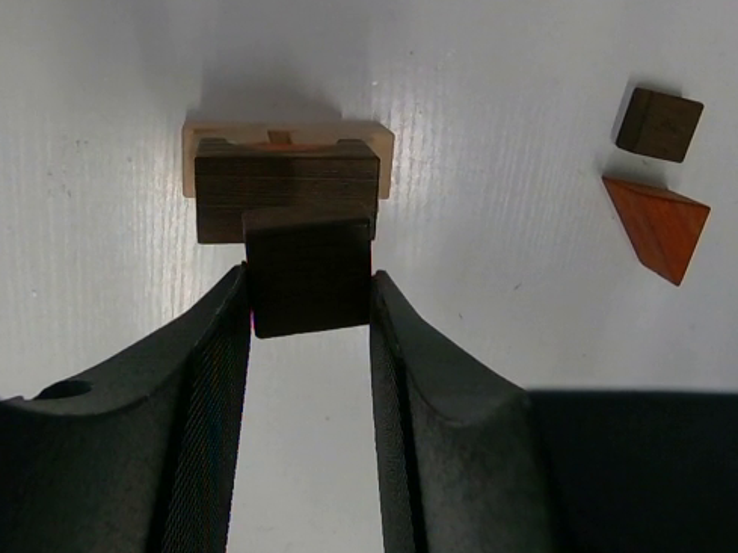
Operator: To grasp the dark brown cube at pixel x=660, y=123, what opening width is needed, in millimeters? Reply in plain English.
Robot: In reality, the dark brown cube at pixel x=660, y=123 is 32mm wide.
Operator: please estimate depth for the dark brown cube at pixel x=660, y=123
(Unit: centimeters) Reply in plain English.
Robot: The distance between the lens and the dark brown cube at pixel x=660, y=123 is 27.4cm.
